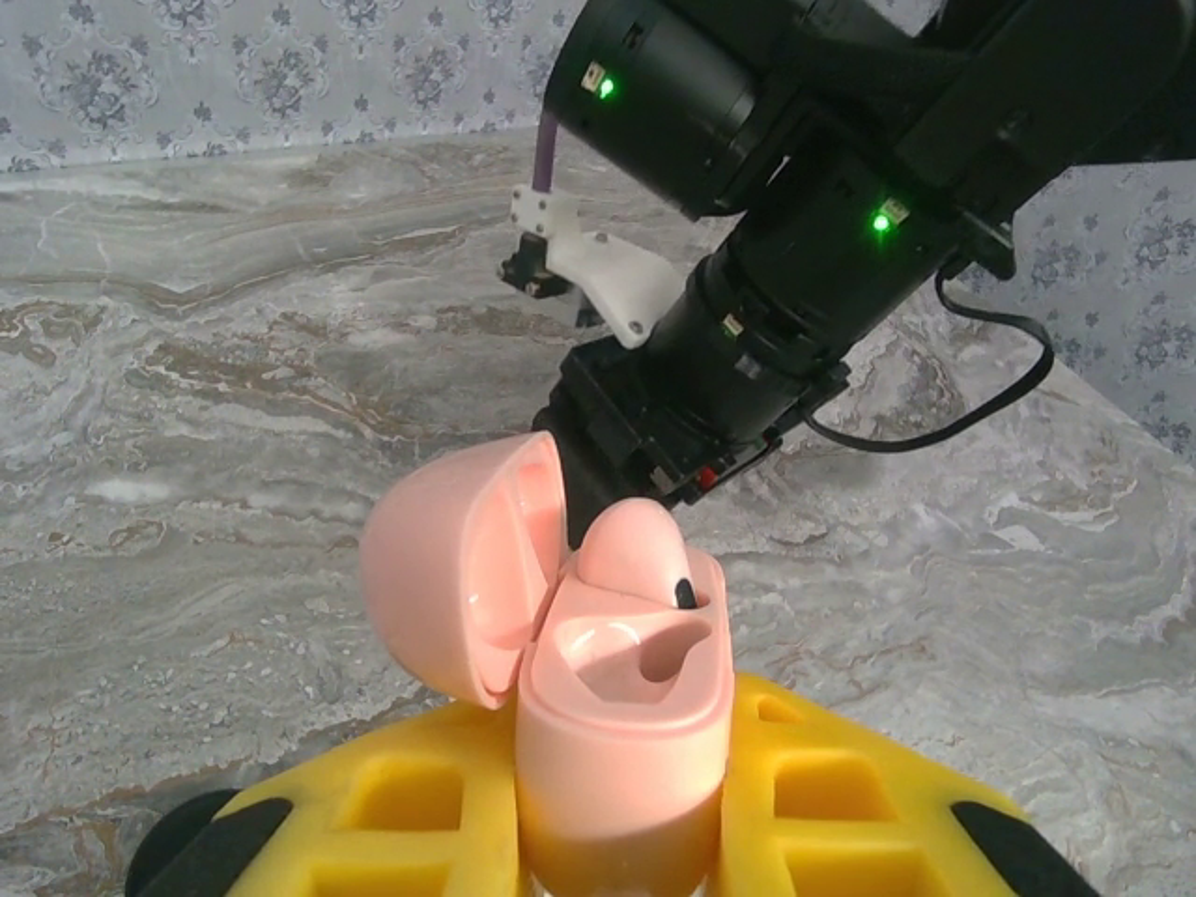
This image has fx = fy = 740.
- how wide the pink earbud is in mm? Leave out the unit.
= 11
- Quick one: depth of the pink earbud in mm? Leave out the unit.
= 80
